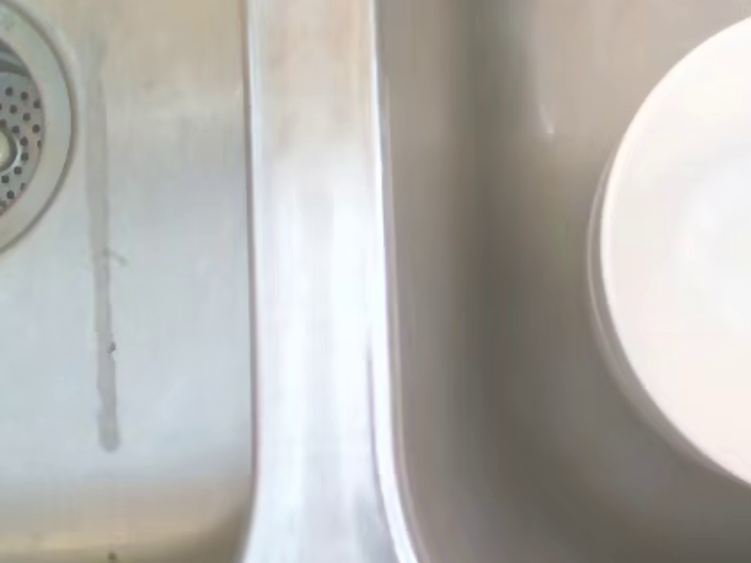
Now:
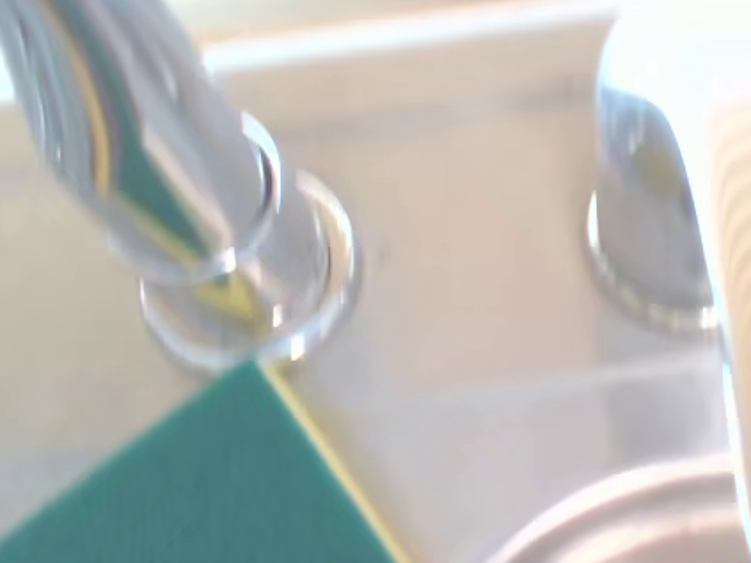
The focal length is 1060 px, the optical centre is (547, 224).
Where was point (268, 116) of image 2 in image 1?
out of view
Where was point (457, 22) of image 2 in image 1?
out of view
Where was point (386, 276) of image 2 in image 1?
out of view
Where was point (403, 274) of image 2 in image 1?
out of view
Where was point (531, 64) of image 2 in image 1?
out of view
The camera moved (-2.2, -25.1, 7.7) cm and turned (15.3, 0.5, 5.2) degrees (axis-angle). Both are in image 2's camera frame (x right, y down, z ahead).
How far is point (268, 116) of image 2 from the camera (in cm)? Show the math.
Same point in image 1: out of view, so can't triangulate
Depth ~ 26.2 cm
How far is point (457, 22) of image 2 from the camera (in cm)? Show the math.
Same point in image 1: out of view, so can't triangulate
Depth ~ 27.4 cm
